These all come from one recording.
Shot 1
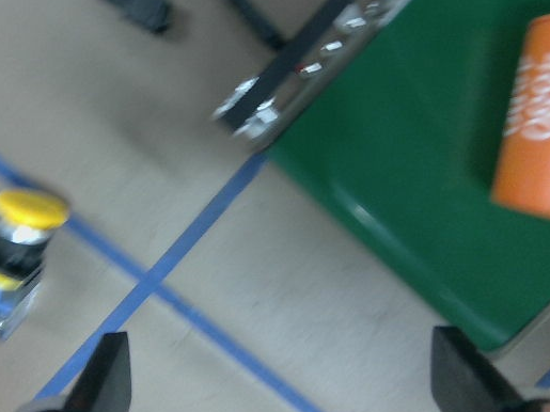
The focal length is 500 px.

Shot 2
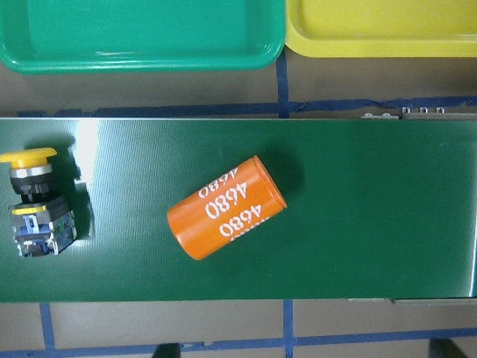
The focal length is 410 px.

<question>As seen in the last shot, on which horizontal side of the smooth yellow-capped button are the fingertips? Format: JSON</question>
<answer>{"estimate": "right"}</answer>
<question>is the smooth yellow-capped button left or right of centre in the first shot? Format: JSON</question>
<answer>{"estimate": "left"}</answer>
